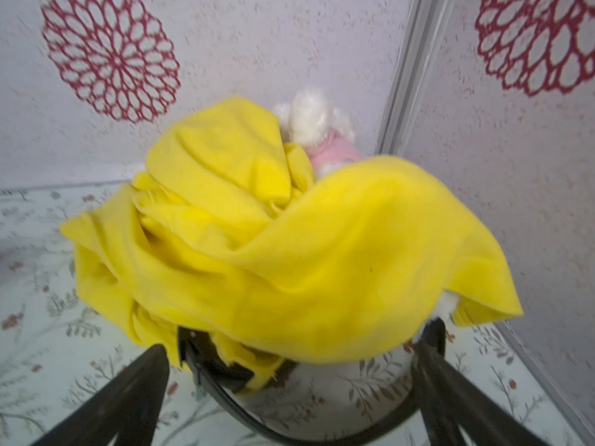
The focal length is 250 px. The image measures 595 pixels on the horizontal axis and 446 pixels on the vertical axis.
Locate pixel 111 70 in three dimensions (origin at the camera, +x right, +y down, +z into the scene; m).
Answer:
(-0.280, -0.214, 0.363)

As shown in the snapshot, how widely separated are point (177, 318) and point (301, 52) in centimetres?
39.9

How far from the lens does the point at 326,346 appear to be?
0.174m

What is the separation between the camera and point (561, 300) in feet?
0.848

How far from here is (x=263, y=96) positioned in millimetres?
432

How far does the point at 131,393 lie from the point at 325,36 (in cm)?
46.1

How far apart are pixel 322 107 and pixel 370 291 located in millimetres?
176

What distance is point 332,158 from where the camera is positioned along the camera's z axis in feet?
0.921

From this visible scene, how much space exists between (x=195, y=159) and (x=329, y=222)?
13.1 cm

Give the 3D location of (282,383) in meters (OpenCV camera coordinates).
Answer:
(-0.014, 0.134, 0.225)

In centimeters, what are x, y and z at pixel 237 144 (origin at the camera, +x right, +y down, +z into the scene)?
(-5.7, -7.0, 23.5)

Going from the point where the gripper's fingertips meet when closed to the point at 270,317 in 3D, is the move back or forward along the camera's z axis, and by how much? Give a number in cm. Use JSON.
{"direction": "forward", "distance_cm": 8.9}

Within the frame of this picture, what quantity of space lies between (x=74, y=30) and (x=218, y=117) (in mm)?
264

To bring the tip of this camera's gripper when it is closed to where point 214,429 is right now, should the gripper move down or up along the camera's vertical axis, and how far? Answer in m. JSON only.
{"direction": "down", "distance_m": 0.105}

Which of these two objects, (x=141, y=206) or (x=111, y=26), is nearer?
(x=141, y=206)

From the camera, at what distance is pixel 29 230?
0.338 m

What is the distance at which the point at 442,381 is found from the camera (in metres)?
0.079

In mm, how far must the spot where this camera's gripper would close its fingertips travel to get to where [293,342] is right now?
85

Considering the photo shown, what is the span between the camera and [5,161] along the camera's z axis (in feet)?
1.330

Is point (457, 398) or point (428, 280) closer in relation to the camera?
point (457, 398)

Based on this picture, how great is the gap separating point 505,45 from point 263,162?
0.990 feet

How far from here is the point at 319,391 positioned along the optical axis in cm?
22.2

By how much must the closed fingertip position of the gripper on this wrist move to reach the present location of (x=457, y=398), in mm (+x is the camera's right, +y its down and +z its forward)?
(47, -3, -24)

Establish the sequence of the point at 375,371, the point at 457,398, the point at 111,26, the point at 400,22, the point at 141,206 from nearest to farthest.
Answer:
the point at 457,398
the point at 141,206
the point at 375,371
the point at 111,26
the point at 400,22

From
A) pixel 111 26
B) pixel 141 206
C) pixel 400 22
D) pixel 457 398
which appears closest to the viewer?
pixel 457 398

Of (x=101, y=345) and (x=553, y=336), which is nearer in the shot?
(x=101, y=345)

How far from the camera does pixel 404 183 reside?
0.568 ft
